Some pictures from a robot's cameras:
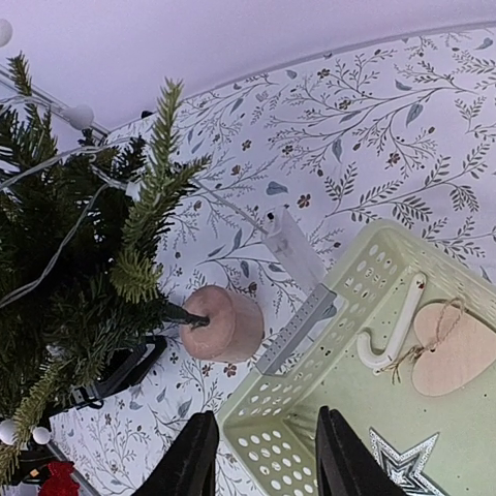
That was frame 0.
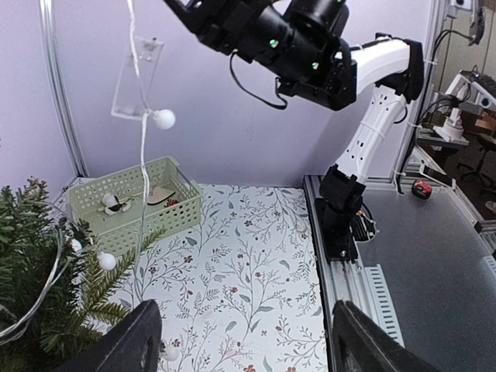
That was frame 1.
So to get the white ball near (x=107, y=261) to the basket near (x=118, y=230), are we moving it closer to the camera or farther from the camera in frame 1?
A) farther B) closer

A

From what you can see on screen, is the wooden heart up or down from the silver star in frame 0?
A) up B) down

A

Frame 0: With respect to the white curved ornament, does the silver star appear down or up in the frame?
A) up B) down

B

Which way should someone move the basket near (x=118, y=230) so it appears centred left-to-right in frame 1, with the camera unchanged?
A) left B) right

B

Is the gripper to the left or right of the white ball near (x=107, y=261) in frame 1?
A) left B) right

B

